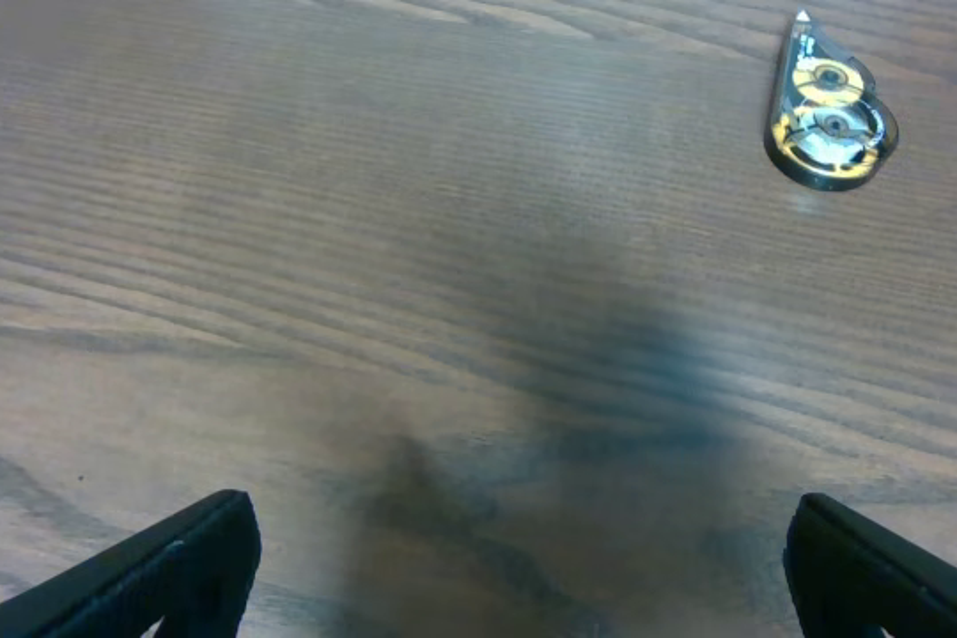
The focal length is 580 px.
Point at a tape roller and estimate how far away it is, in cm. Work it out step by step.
Pixel: (830, 126)
Edges: (779, 77), (876, 167)
Size in pixels = √((876 - 779)² + (167 - 77)²) = 132 px
Actual size ≈ 5.5 cm
Distance from the camera = focal length × actual size / size in pixels = 580 × 5.5 / 132 = 24.2 cm
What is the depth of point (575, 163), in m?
0.232
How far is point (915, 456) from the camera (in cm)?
17.8
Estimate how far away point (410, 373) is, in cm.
19.1
